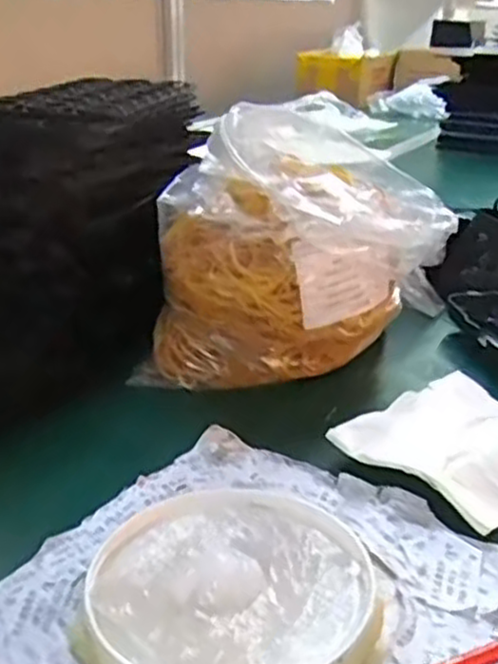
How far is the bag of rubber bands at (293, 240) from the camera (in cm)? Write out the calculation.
Edges: (158, 227), (457, 227)
Physical size ≈ 20.6 cm
Size in pixels = 457 - 158 = 299 px
Focal length ≈ 750 px
Depth = focal length · physical size / size in pixels = 750 · 20.6 / 299 = 51.7 cm
